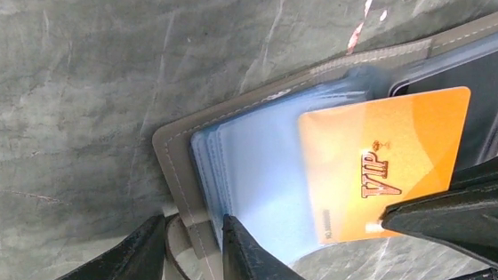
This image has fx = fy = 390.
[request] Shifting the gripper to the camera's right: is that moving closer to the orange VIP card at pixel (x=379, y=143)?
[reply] yes
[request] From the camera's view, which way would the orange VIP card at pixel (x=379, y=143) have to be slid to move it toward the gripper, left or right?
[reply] left
